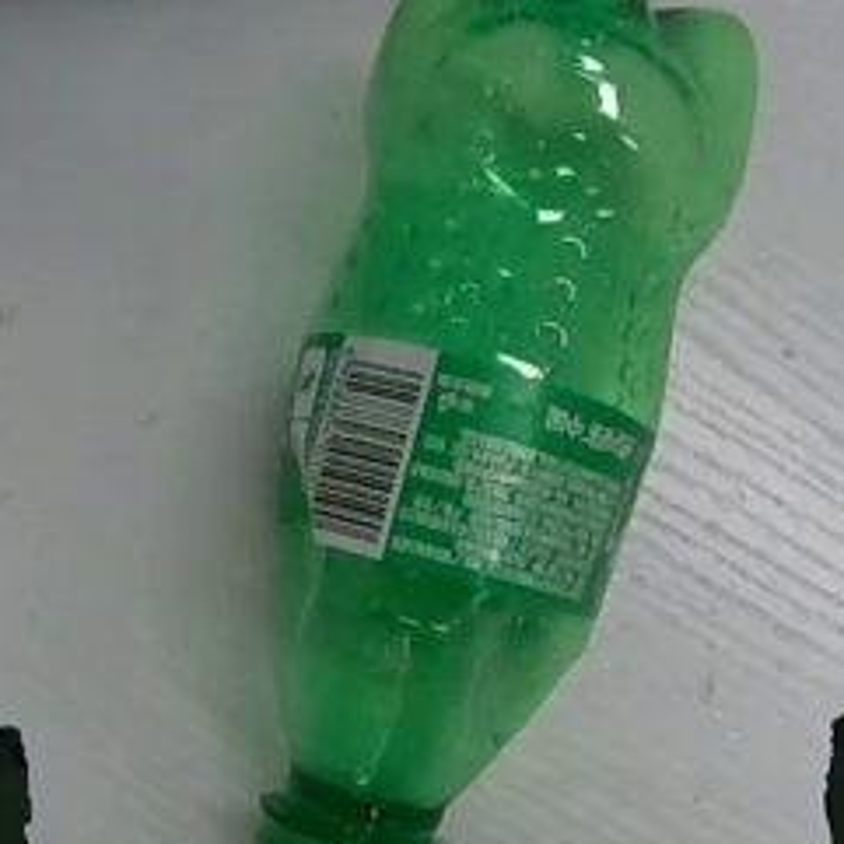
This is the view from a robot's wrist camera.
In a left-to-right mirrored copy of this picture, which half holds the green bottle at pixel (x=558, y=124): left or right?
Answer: Left.
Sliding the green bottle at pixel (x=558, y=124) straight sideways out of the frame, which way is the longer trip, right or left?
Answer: Left.
